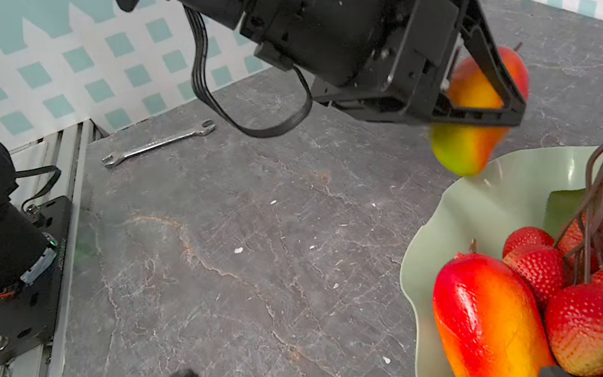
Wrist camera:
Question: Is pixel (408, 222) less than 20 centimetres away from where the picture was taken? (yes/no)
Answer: No

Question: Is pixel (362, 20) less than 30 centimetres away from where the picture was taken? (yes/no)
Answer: Yes

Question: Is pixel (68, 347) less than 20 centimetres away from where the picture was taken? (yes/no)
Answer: No

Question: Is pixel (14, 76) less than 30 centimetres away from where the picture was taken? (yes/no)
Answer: No

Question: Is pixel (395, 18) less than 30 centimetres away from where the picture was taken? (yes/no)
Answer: Yes

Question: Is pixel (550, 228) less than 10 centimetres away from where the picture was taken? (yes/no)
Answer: No

